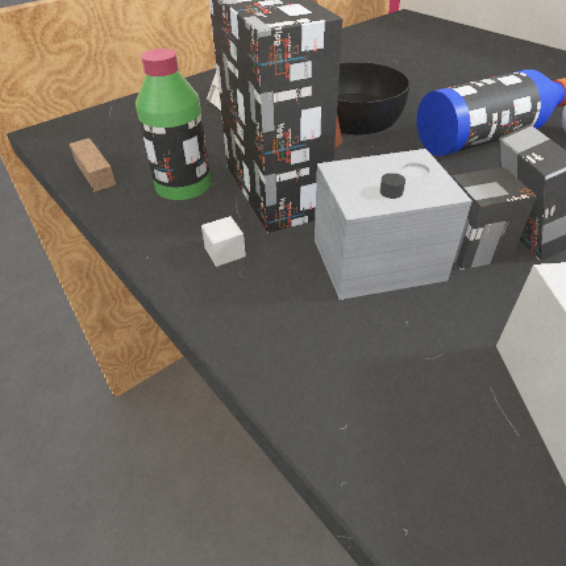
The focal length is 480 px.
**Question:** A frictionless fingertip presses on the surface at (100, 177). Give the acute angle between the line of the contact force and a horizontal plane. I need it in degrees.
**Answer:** roughly 1 deg

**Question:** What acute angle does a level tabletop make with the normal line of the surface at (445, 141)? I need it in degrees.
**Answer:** roughly 0 deg

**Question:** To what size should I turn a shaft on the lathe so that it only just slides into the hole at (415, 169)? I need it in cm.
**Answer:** roughly 2cm

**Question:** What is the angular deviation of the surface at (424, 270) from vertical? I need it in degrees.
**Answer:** roughly 0 deg

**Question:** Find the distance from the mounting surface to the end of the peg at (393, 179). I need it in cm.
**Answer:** roughly 1cm

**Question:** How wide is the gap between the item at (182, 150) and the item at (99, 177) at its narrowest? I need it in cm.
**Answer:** roughly 4cm

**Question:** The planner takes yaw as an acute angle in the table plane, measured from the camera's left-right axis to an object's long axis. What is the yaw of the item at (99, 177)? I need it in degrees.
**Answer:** roughly 57 deg

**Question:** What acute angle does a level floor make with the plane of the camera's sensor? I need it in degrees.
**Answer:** roughly 45 deg

